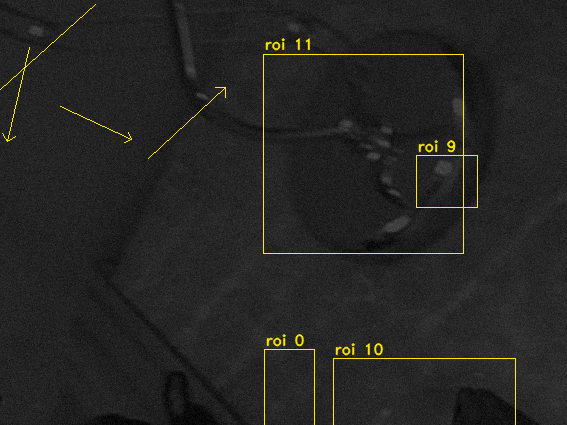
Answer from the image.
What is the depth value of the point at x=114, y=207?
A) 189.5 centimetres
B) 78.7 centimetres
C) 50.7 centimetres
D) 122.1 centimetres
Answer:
B) 78.7 centimetres
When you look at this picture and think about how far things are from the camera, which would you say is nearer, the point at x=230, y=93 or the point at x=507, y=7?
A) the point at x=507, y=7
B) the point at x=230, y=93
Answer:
A) the point at x=507, y=7
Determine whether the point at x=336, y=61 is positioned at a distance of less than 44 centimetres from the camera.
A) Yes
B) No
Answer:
B) No
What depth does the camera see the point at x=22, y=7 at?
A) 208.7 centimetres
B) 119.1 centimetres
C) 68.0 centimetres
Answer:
C) 68.0 centimetres
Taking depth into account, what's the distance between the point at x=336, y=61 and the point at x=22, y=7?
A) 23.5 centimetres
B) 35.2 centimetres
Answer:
A) 23.5 centimetres
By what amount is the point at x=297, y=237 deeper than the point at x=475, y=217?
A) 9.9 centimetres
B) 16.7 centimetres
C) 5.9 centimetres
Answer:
A) 9.9 centimetres
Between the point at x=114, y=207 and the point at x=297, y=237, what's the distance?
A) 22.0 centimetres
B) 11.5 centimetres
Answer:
A) 22.0 centimetres
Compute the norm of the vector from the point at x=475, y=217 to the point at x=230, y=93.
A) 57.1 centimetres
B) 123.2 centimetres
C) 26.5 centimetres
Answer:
C) 26.5 centimetres
